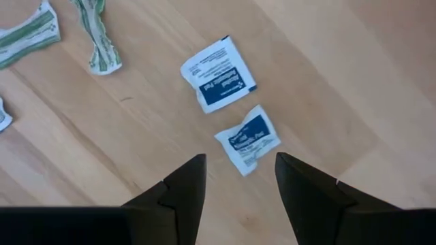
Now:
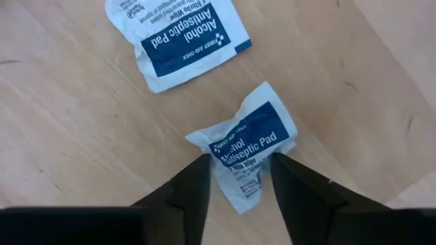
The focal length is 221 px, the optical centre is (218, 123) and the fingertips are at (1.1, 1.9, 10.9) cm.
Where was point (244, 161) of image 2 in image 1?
[246, 147]
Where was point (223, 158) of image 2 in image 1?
[235, 146]
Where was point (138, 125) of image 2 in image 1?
[194, 130]
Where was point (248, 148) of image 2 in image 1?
[249, 139]
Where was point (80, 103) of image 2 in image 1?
[164, 119]
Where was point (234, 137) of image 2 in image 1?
[241, 133]
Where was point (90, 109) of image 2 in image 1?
[169, 121]
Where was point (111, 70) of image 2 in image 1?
[181, 101]
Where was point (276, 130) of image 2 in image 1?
[263, 129]
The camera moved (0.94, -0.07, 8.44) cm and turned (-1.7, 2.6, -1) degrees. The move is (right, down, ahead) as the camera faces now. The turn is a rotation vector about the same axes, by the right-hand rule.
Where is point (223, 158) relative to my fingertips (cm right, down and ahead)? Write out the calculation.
Match in image 1: (235, 146)
Lens distortion: small, but the point shifts too little to triangulate reliably
Depth by eye ≈ 9.7 cm
Right of the camera = (x − centre x) × depth ÷ focal length = (223 − 218) × 9.7 ÷ 221 = 0.2 cm
Down from the camera = (y − centre y) × depth ÷ focal length = (158 − 123) × 9.7 ÷ 221 = 1.5 cm
From the fingertips = (right, down, depth) − fingertips = (0.2, 1.5, 9.7) − (1.1, 1.9, 10.9) = (-0.9, -0.4, -1.2) cm
Between the fingers? yes
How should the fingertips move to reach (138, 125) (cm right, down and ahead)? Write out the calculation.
Match in image 1: (194, 130)
Lens distortion: small
Without the rotation = (194, 130) rotated by (1.7, -2.6, 1) degrees = (184, 123)
Parallax in x = 184 − 138 = 46 px
Pixels from centre = 184 − 218 = -34 px
Depth = (focal length × move right − pixels from centre × move ahead) ÷ parallax = (221 × 0.94 − (-34) × 8.44) ÷ 46 = (207.74 − (-286.96)) ÷ 46 = 494.7 ÷ 46 = 10.8 cm
Right of the camera = (x − centre x) × depth ÷ focal length = (138 − 218) × 10.8 ÷ 221 = -3.9 cm
Down from the camera = (y − centre y) × depth ÷ focal length = (125 − 123) × 10.8 ÷ 221 = 0.1 cm
From the fingertips = (right, down, depth) − fingertips = (-3.9, 0.1, 10.8) − (1.1, 1.9, 10.9) = (-5.0, -1.8, -0.1) cm
Between the fingers? no
